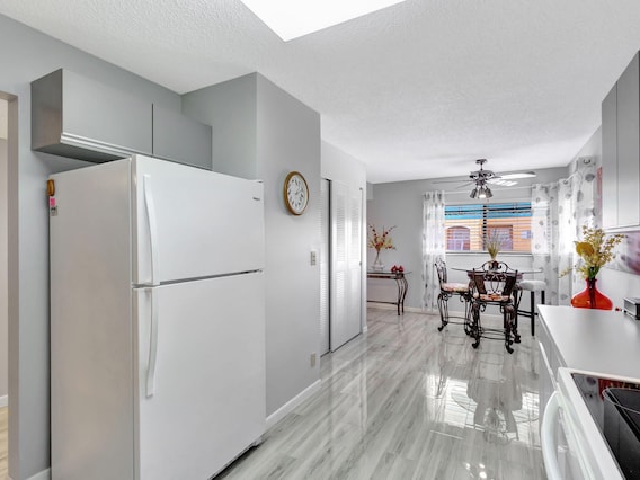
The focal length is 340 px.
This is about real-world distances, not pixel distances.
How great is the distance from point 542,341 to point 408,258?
4500mm

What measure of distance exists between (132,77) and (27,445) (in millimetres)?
2313

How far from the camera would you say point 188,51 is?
2.12 meters

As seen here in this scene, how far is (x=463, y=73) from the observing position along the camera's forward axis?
7.74 feet

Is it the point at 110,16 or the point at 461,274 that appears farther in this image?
the point at 461,274

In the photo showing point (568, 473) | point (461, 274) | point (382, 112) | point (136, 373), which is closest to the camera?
point (568, 473)

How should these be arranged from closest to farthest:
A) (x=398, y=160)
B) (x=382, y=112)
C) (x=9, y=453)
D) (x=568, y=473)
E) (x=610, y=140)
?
(x=568, y=473) → (x=9, y=453) → (x=610, y=140) → (x=382, y=112) → (x=398, y=160)

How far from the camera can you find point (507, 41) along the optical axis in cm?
197

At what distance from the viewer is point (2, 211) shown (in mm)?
3037

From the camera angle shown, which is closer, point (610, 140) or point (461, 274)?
point (610, 140)

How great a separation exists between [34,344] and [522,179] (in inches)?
249

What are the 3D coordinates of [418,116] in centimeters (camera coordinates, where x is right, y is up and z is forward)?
(91, 114, 316)

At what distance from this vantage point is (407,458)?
215 centimetres

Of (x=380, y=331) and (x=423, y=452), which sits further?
(x=380, y=331)

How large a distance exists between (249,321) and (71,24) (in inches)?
75.6

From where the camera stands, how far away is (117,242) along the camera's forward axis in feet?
5.24

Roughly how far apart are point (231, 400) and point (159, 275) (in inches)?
35.4

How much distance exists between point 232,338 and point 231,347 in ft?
0.17

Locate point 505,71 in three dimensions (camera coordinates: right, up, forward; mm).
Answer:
(1258, 1144, 2328)

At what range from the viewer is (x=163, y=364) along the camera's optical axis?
63.9 inches

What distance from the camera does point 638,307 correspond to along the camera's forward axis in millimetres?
1813

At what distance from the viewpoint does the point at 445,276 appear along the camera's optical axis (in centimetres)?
552

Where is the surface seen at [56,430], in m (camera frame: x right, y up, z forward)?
(-1.42, -1.03, 1.87)
